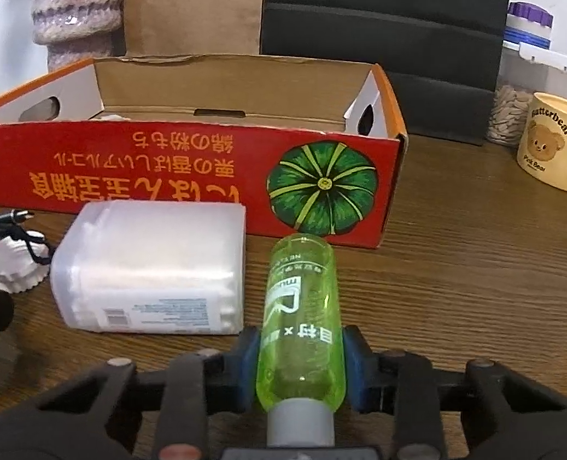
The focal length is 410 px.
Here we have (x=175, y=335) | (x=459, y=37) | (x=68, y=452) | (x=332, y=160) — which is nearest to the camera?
(x=68, y=452)

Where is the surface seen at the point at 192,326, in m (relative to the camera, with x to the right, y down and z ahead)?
(-0.039, 0.041, 0.168)

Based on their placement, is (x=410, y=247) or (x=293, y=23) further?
(x=293, y=23)

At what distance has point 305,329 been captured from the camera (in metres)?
0.13

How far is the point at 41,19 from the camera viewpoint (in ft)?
1.36

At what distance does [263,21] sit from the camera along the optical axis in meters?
0.40

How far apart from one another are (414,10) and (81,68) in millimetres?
368

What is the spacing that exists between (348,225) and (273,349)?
119mm

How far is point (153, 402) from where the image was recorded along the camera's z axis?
0.09 meters

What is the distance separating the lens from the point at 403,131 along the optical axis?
206 mm

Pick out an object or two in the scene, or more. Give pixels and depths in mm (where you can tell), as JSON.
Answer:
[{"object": "clear green bottle", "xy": [300, 299]}, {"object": "frosted plastic container", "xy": [152, 271], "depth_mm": 157}, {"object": "bear mug", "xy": [562, 146], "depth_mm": 315}, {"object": "open red cardboard box", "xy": [136, 173], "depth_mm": 230}]

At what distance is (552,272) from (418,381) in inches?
8.14

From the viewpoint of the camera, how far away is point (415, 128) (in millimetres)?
419

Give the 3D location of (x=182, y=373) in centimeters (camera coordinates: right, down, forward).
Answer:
(-2.3, 3.2, 8.5)

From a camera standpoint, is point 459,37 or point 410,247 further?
point 459,37

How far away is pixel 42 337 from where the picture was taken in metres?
0.17

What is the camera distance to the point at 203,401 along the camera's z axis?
0.07 m

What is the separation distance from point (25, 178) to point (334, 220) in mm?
215
